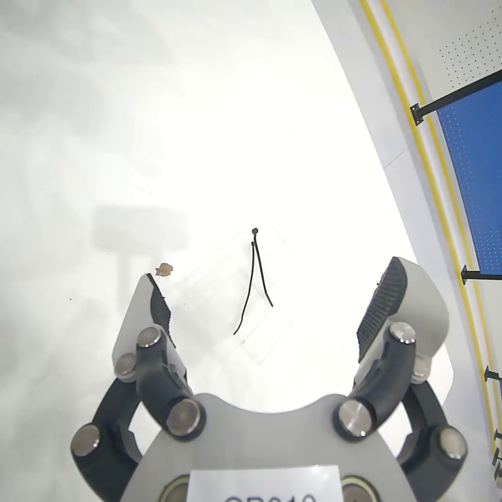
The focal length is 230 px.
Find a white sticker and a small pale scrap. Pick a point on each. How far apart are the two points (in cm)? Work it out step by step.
White sticker: at (317, 483), depth ≈ 4.8 cm
Small pale scrap: at (165, 269), depth ≈ 19.9 cm
Difference in the image plane ≈ 10.9 cm
Depth difference = 19.9 - 4.8 = 15.1 cm
Straight-line distance = √(difference in the image plane² + depth difference²) = √(10.9² + 15.1²) = 18.6 cm
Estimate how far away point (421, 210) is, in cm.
169.6
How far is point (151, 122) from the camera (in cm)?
19.7
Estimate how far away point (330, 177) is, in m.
0.311
